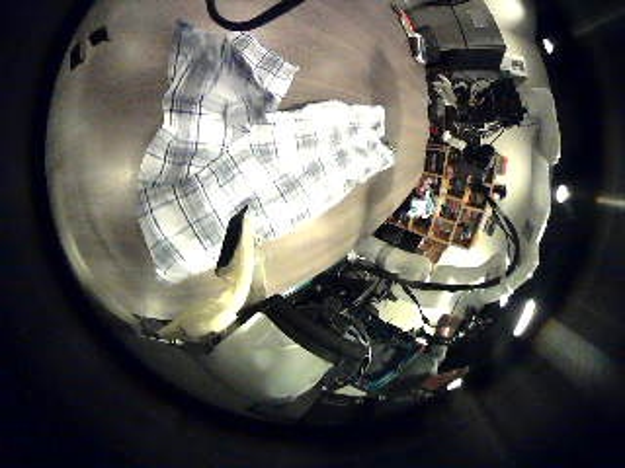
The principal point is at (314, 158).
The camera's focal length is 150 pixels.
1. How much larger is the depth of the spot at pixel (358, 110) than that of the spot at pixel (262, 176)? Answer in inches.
approx. 3.5 inches
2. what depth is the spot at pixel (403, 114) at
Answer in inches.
approx. 19.6 inches
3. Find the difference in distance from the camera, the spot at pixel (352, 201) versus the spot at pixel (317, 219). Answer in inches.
approx. 2.6 inches
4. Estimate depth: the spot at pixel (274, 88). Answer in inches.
approx. 7.5 inches
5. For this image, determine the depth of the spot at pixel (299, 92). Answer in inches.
approx. 9.3 inches
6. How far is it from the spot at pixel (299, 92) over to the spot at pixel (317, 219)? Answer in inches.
approx. 9.9 inches
